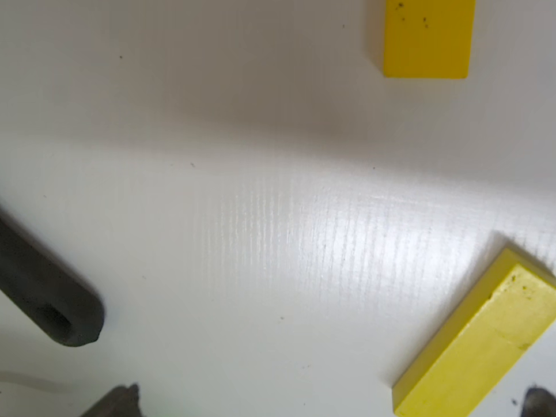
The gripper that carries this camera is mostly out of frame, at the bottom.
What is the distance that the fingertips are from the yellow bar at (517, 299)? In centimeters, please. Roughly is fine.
10

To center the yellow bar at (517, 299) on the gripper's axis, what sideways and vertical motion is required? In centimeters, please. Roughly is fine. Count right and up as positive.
8, -2

